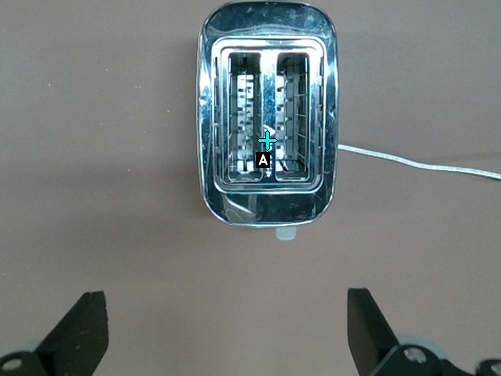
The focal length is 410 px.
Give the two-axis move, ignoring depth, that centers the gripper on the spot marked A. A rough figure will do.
right by 0.03 metres / up by 0.03 metres
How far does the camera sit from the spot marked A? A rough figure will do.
0.45 metres
